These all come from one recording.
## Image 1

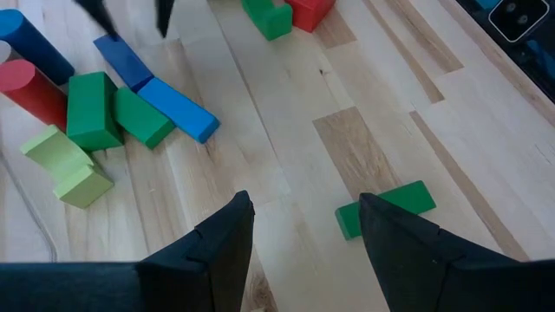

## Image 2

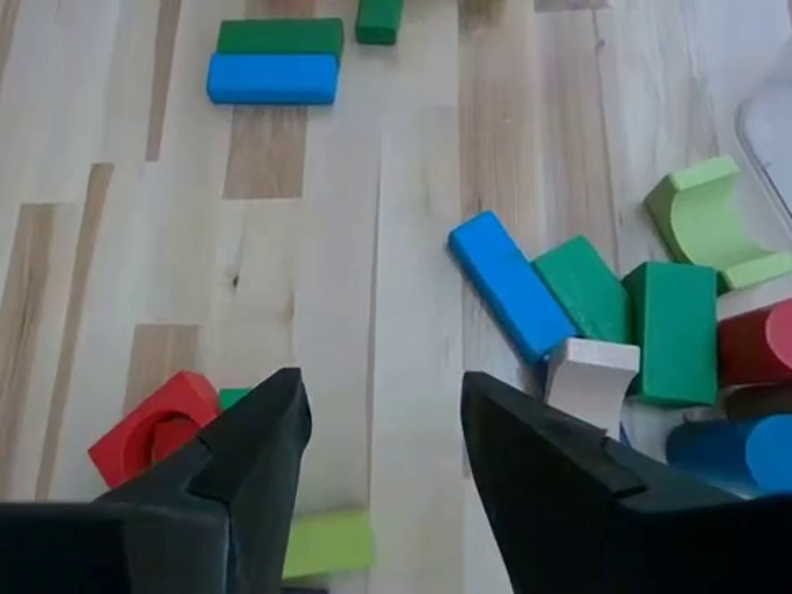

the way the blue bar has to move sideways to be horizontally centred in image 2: right.
